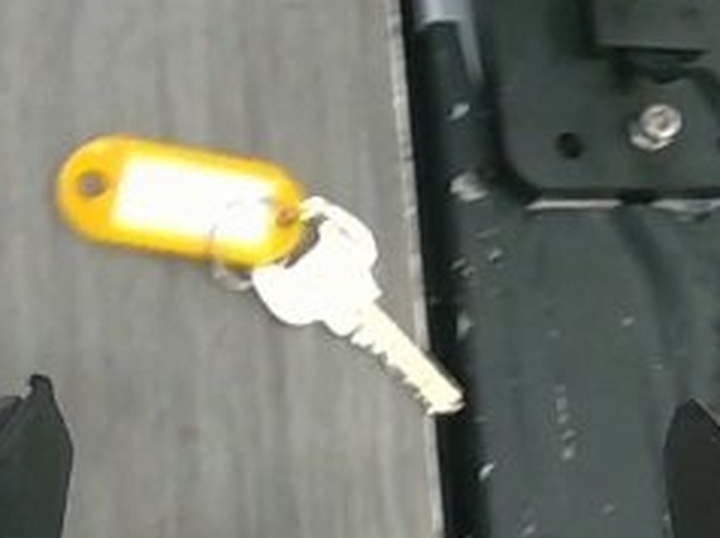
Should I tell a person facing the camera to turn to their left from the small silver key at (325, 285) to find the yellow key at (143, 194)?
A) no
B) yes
A
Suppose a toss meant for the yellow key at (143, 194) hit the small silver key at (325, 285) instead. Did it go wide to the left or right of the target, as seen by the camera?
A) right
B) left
A
